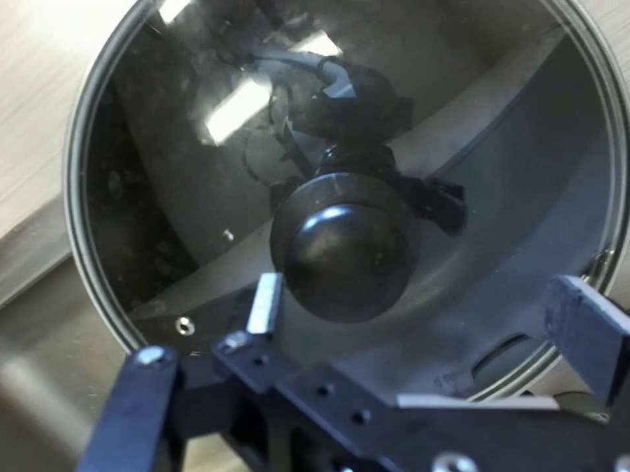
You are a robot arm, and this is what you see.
For this image, determine the depth of the surface at (71, 64). Report lengths in mm. 300 mm
For this image, determine the depth of the surface at (155, 431). Report lengths in mm. 88 mm
For this image, determine the depth of the surface at (42, 363). Report lengths in mm. 553 mm
For this image, determine the depth of the surface at (500, 423). Report lengths in mm. 91 mm
